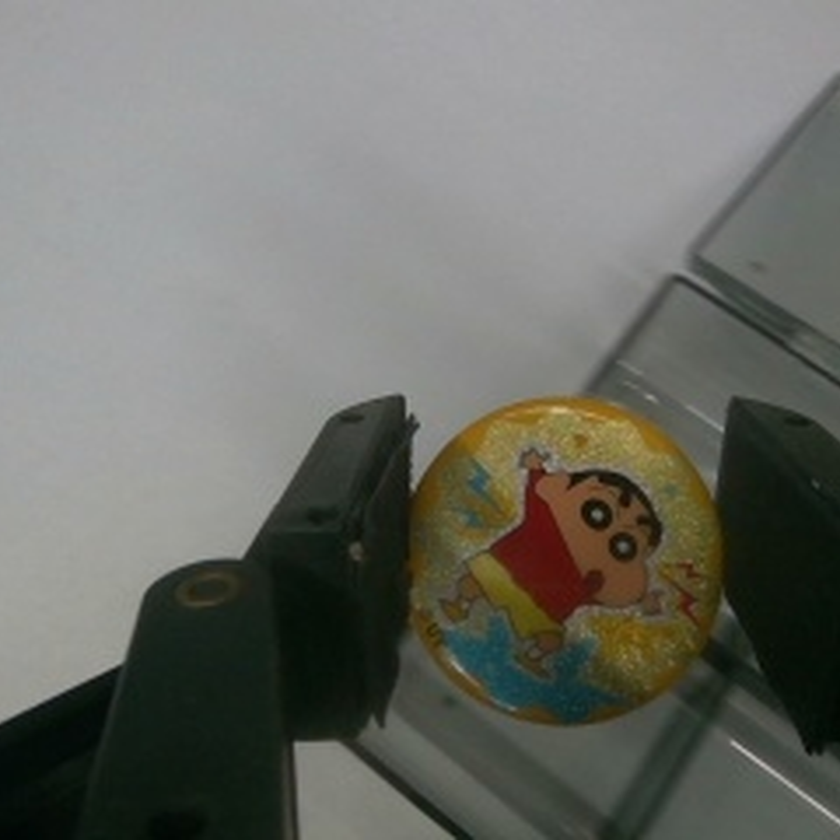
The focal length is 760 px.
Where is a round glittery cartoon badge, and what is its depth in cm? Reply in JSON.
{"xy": [565, 561], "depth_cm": 8.5}
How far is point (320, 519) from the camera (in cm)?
7.3
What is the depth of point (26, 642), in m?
0.186
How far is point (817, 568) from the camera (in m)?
0.074
